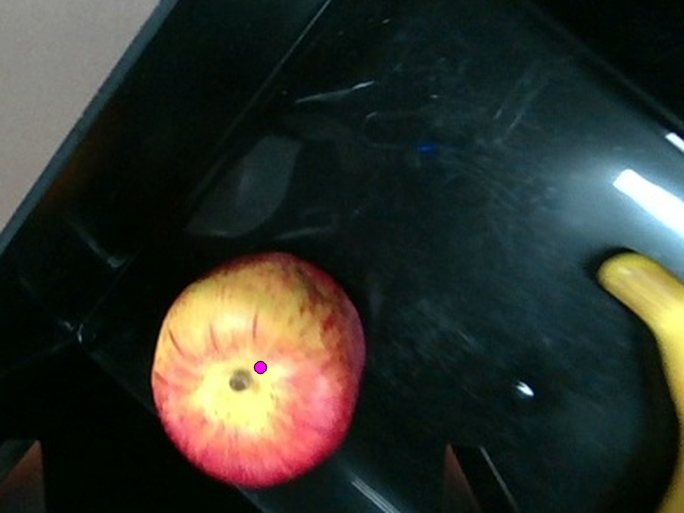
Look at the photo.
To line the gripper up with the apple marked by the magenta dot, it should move 0.003 m to the right and 0.016 m up.
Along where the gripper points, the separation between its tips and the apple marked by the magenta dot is 0.041 m.
